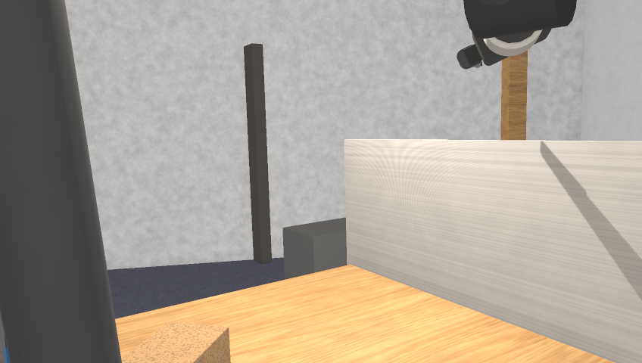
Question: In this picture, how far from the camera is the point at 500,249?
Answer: ~62.4 cm

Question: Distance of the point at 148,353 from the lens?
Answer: ~42.4 cm

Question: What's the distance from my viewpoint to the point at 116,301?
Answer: ~252.8 cm

